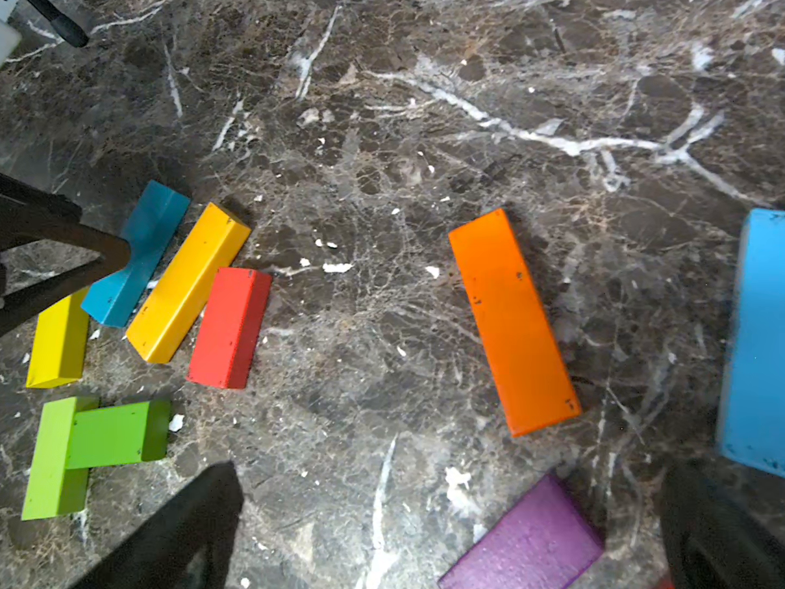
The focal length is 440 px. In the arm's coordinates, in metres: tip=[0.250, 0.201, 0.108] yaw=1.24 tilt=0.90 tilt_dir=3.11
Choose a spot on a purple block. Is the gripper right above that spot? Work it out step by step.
Purple block: pixel (526, 550)
Where the gripper would land: (529, 456)
Gap right in the picture ≈ -0.001 m
Gap up in the picture ≈ -0.028 m
Picture right, in the arm's axes = (cos(yaw), sin(yaw)) = (cos(1.24), sin(1.24)) = (0.325, 0.946)
Picture up, in the arm's axes = (-sin(yaw), cos(yaw)) = (-0.946, 0.325)
Move = gap right * picture right + gap up * picture up = -0.001 * (0.325, 0.946) + (-0.028) * (-0.946, 0.325) = (0.026, -0.010) m
Target = tip + move = (0.250, 0.201) + (0.026, -0.010) = (0.276, 0.191) m
Length of the move = sqrt(0.026^2 + (-0.010)^2) = 0.028 m
Lined up (within 0.02 m)? 0.028 >= 0.02, so no
